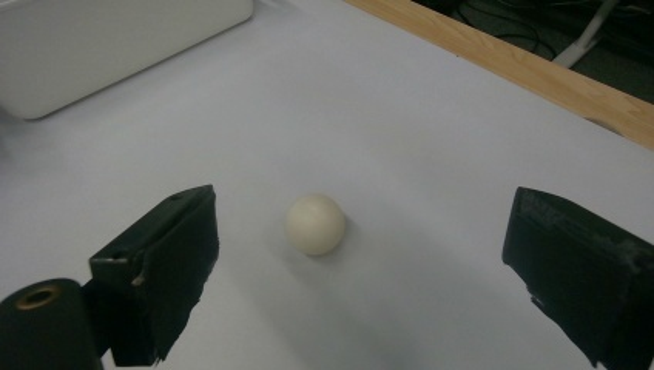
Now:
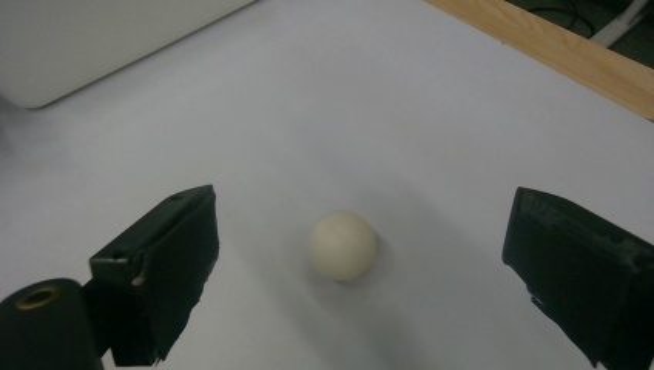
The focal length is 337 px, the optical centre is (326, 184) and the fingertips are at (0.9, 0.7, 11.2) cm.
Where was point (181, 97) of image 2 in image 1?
[171, 108]
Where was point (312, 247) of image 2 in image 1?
[289, 225]
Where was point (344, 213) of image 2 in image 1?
[317, 195]
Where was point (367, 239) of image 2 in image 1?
[337, 219]
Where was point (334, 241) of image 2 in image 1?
[307, 218]
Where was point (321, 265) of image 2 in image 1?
[297, 241]
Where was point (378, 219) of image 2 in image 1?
[350, 205]
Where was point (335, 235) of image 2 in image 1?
[308, 212]
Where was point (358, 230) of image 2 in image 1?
[328, 208]
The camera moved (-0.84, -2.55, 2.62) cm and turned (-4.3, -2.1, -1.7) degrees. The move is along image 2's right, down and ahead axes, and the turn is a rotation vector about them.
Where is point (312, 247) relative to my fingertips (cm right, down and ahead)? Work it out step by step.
In image 1: (289, 225)
Lens distortion: small
Without the rotation = (289, 225) rotated by (4.3, 2.1, 1.7) degrees = (301, 199)
Shift in y = 199 - 247 = -48 px
Pixels from centre = 199 - 184 = 15 px
Depth = (focal length * move down - pixels from centre * move ahead) / shift = (337 * (-2.55) - 15 * 2.62) / (-48) = (-859.35 - 39.3) / (-48) = -898.65 / (-48) = 18.7 cm
Right of the camera = (x - centre x) * depth / focal length = (312 - 326) * 18.7 / 337 = -0.8 cm
Down from the camera = (y - centre y) * depth / focal length = (247 - 184) * 18.7 / 337 = 3.5 cm
From the fingertips = (right, down, depth) - fingertips = (-0.8, 3.5, 18.7) - (0.9, 0.7, 11.2) = (-1.7, 2.8, 7.5) cm
Between the fingers? no
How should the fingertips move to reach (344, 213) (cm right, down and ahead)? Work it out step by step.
In image 1: (317, 195)
Lens distortion: small
Without the rotation = (317, 195) rotated by (4.3, 2.1, 1.7) degrees = (329, 170)
Shift in y = 170 - 213 = -43 px
Pixels from centre = 170 - 184 = -14 px
Depth = (focal length * move down - pixels from centre * move ahead) / shift = (337 * (-2.55) - (-14) * 2.62) / (-43) = (-859.35 - (-36.68)) / (-43) = -822.67 / (-43) = 19.1 cm
Right of the camera = (x - centre x) * depth / focal length = (344 - 326) * 19.1 / 337 = 1.0 cm
Down from the camera = (y - centre y) * depth / focal length = (213 - 184) * 19.1 / 337 = 1.6 cm
From the fingertips = (right, down, depth) - fingertips = (1.0, 1.6, 19.1) - (0.9, 0.7, 11.2) = (0.1, 0.9, 7.9) cm
Between the fingers? no
